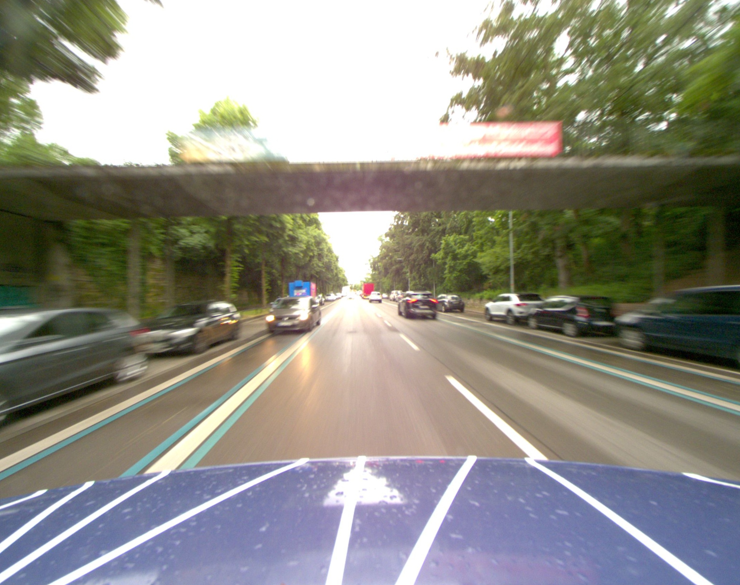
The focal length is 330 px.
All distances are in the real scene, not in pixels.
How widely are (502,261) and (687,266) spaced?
31.6ft

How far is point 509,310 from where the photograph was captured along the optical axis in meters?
15.8

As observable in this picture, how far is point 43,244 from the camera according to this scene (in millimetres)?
12466

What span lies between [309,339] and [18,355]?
26.2ft

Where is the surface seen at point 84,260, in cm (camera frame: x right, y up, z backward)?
(-1355, 155, -1521)

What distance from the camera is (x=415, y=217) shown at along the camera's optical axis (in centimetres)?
4887

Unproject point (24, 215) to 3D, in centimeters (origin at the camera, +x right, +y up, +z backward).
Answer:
(-1235, 273, -1141)

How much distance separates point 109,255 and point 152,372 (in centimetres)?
1363

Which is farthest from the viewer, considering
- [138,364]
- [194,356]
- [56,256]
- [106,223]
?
[106,223]

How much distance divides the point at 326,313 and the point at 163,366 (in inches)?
708

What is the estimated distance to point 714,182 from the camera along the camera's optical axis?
10.5m

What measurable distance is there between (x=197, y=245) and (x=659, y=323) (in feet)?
80.7

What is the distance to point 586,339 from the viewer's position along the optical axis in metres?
11.9

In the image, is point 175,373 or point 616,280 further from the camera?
point 616,280

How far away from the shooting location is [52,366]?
4.37m

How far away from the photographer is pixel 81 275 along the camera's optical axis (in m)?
15.1

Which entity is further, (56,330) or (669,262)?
(669,262)

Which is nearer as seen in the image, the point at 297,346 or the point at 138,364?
the point at 138,364

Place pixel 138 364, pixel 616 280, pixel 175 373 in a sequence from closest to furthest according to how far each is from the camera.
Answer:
pixel 138 364, pixel 175 373, pixel 616 280

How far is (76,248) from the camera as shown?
569 inches

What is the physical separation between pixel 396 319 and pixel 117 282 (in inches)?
607

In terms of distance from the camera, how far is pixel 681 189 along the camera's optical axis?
35.5 feet

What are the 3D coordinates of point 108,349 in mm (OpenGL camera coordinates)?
(-4406, -962, -5385)
